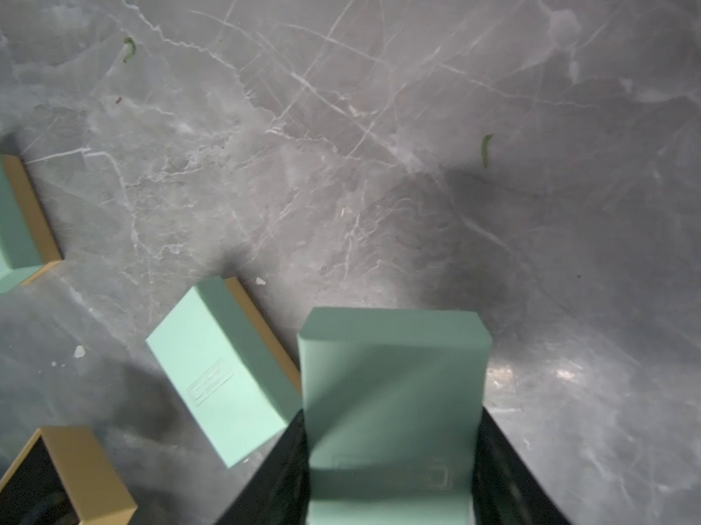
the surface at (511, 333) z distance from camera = 5.0 in
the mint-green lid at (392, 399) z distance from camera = 3.2 in
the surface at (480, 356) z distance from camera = 3.0 in
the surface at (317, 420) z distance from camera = 3.3 in
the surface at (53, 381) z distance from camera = 10.5 in
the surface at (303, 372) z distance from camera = 3.3 in
